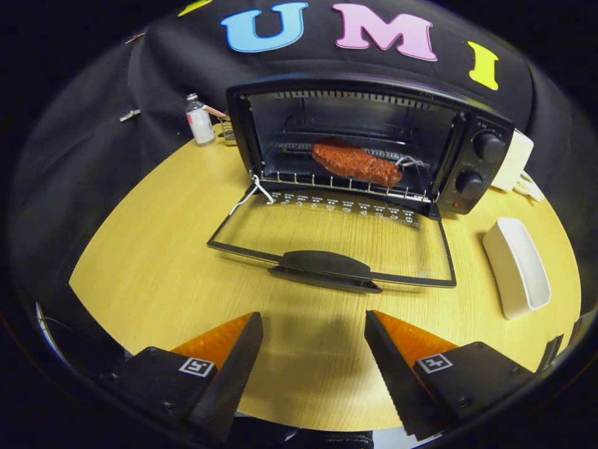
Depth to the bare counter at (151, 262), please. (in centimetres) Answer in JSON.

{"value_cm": 26}

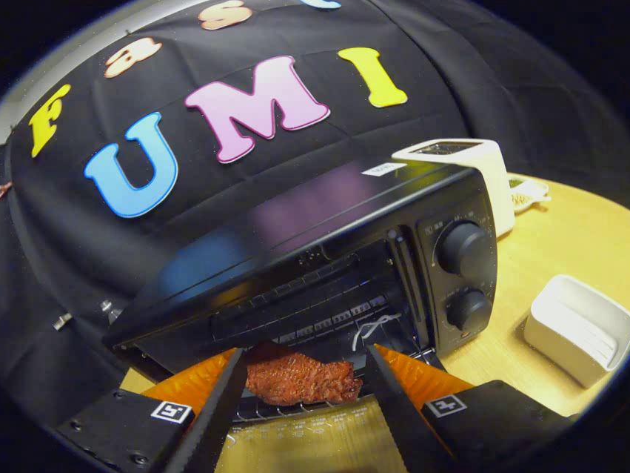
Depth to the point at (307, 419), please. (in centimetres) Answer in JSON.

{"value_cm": 18}

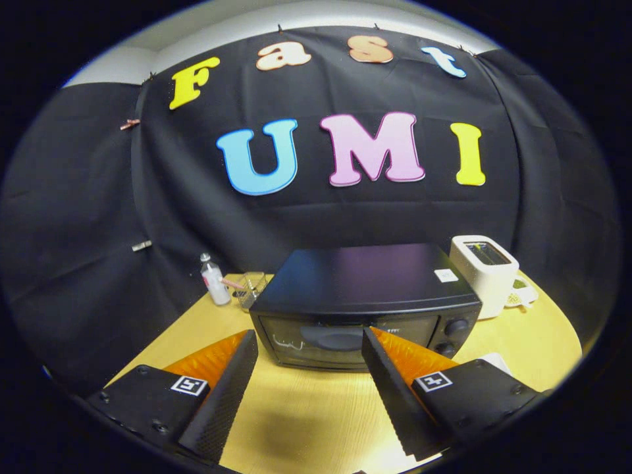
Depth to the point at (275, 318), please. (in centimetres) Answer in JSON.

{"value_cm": 27}

